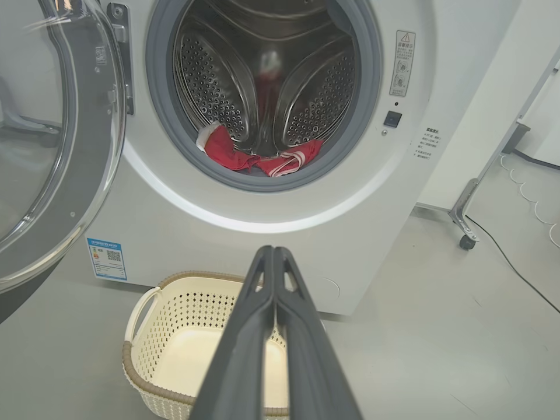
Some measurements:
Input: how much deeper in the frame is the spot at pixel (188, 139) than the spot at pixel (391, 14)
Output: About 9.0 centimetres
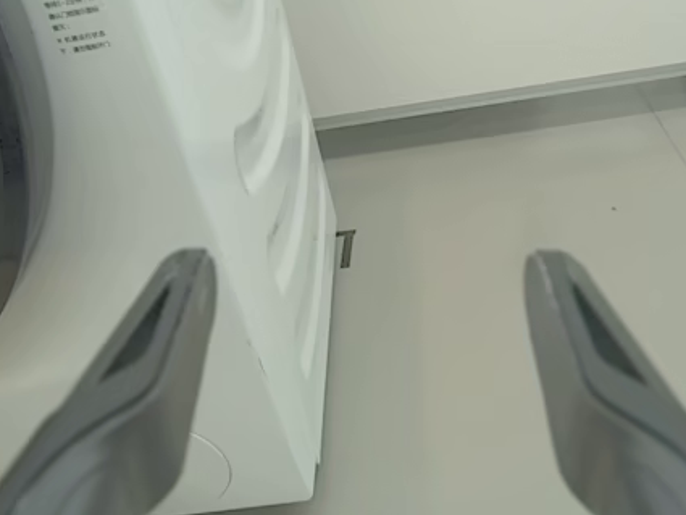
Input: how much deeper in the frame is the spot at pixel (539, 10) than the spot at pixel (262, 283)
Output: About 44.1 centimetres
